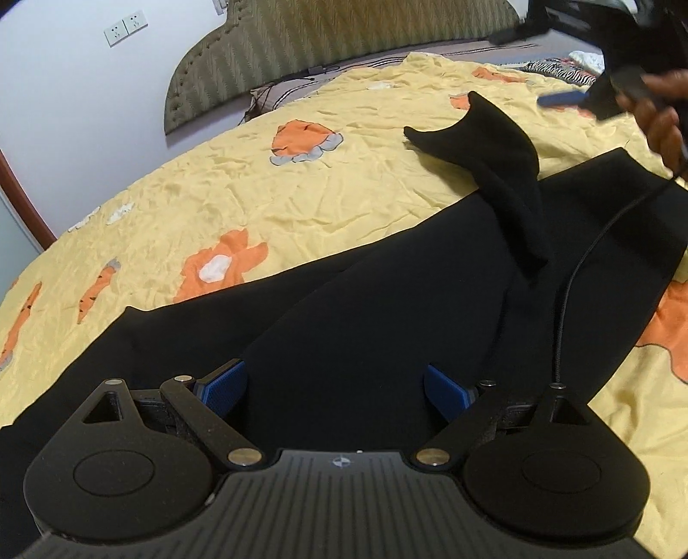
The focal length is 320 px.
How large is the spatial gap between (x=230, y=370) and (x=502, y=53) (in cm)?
146.3

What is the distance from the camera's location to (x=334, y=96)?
0.594 metres

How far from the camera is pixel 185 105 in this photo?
102.8cm

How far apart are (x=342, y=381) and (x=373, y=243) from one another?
118mm

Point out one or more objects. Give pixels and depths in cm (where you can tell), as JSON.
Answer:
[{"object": "ribbed olive headboard", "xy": [301, 47], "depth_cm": 106.1}, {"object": "white wall", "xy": [64, 99]}, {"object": "matte black fabric pants", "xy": [386, 310], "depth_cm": 17.3}]

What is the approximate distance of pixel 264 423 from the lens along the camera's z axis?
14.3 centimetres

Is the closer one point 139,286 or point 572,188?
point 572,188

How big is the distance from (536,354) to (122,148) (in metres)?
1.477

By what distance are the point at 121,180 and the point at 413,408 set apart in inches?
57.83

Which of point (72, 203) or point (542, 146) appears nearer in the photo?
point (542, 146)

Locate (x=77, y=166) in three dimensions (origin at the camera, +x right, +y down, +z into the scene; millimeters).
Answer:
(-1122, -524, 956)

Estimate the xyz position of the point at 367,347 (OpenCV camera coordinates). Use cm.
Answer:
(1.4, 2.9, 15.8)

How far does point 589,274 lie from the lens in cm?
16.3

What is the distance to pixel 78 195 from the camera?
1027mm

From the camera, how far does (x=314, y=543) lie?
0.126 ft

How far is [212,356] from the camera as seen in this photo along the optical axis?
7.32 inches

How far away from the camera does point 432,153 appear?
11.99 inches
